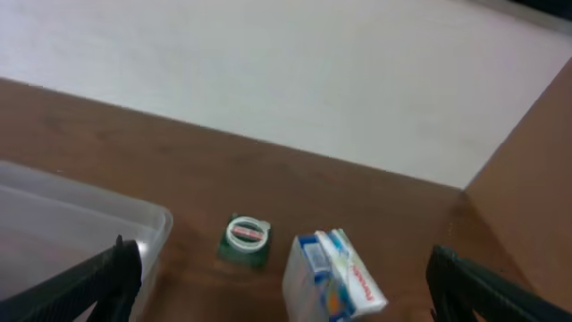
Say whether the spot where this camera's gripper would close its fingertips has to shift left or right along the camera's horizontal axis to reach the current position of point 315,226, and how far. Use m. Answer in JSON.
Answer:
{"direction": "right", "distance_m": 0.050}

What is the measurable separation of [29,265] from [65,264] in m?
0.032

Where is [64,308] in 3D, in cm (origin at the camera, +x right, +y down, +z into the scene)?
(-4.8, 3.3, 6.4)

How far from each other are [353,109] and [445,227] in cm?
28.8

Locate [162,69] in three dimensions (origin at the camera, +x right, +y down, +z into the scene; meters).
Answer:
(-0.223, -0.167, 0.532)

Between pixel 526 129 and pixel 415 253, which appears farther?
pixel 526 129

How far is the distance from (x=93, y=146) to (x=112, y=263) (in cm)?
47.7

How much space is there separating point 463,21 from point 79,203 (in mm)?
629

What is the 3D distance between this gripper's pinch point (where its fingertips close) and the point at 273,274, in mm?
305

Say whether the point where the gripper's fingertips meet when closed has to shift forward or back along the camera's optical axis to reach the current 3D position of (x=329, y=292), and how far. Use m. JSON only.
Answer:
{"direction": "forward", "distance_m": 0.169}

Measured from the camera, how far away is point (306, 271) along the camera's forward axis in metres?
0.295

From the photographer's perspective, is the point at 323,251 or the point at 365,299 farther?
the point at 365,299

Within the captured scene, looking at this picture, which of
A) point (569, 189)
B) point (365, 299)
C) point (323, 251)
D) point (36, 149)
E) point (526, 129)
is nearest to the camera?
point (323, 251)

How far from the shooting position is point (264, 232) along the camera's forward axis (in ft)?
1.315

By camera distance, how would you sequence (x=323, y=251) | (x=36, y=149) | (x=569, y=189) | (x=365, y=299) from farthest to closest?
1. (x=569, y=189)
2. (x=36, y=149)
3. (x=365, y=299)
4. (x=323, y=251)

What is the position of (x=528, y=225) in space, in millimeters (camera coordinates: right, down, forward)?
(449, 121, 526)

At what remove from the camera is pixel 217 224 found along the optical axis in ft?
1.370

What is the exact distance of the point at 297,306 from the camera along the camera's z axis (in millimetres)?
318

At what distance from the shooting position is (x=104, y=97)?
0.569 meters

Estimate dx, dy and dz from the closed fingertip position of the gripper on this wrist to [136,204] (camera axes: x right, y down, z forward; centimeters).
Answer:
(-15.1, 1.1, 20.2)

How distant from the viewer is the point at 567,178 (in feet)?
1.587

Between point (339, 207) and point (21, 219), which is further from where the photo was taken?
point (339, 207)

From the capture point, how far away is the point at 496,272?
19.26 inches

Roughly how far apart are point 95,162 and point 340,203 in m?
0.411

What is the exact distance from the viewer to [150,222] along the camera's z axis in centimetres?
30.5

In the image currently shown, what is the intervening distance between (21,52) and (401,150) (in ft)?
2.505

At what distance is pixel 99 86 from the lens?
555 millimetres
